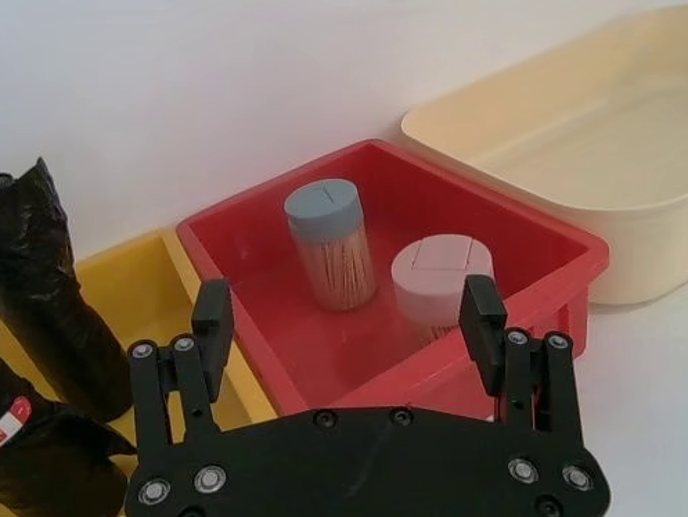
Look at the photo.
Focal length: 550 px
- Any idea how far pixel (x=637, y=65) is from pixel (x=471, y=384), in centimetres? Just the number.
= 49.6
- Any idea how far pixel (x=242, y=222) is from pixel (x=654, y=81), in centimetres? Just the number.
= 47.8
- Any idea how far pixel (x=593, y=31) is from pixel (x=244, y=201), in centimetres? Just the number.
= 44.3
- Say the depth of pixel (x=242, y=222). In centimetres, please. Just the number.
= 43.3
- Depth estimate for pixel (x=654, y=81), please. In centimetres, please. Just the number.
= 58.8
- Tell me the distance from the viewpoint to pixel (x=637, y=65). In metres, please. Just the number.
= 0.592
